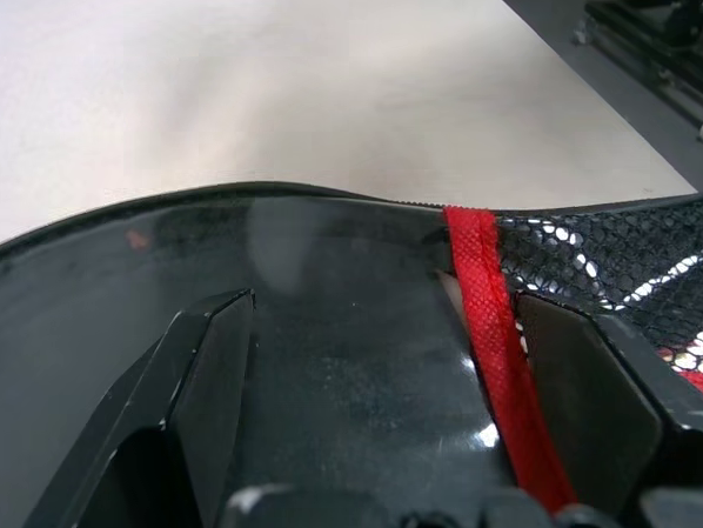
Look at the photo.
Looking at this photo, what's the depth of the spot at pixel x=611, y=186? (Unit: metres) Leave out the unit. 0.160
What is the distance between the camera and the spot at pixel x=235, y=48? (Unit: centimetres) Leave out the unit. 24.4
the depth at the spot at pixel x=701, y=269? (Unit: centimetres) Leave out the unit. 11.0
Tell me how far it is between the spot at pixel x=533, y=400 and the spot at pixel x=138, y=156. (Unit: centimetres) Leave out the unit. 16.5
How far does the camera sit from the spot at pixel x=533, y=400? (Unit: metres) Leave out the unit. 0.096
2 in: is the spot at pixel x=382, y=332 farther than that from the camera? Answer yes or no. Yes
